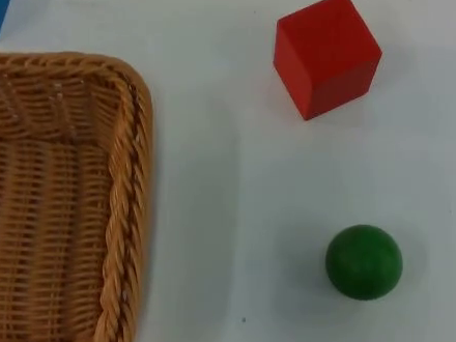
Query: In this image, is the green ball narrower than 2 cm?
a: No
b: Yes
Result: a
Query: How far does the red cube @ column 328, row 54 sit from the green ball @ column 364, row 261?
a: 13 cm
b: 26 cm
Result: a
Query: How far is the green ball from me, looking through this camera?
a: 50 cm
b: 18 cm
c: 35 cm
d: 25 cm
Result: c
